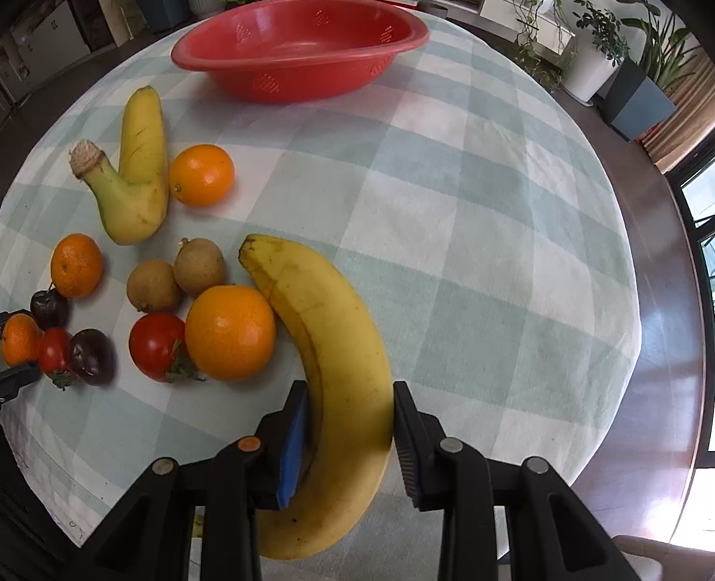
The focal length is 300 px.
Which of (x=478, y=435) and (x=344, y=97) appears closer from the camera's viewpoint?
(x=478, y=435)

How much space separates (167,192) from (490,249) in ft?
0.582

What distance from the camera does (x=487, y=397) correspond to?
4.83 inches

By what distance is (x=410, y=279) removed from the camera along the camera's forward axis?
0.454ft

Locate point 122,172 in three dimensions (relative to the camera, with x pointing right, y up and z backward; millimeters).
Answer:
(-134, 72, -121)

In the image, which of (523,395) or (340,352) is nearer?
(340,352)

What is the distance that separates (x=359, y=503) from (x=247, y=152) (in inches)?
7.40

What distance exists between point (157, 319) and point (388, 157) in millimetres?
149

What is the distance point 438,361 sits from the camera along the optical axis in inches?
4.99

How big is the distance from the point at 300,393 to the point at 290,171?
12.0cm

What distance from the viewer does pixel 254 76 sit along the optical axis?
0.132 metres

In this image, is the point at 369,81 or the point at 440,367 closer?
the point at 440,367

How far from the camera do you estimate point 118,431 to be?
3.98 inches

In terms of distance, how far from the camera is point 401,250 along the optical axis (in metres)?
0.143

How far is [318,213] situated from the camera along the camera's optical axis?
0.481ft

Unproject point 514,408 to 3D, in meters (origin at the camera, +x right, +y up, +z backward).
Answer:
(0.078, -0.056, -0.122)

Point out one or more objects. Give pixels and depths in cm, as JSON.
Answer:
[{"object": "table", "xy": [468, 232], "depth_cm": 15.0}, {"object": "orange", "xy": [230, 332], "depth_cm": 9.6}, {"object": "tomato", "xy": [157, 346], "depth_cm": 9.5}, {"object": "red basket", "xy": [299, 78], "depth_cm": 14.0}, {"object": "large banana", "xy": [338, 366], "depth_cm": 9.7}]

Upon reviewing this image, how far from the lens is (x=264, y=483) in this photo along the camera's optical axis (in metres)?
0.058
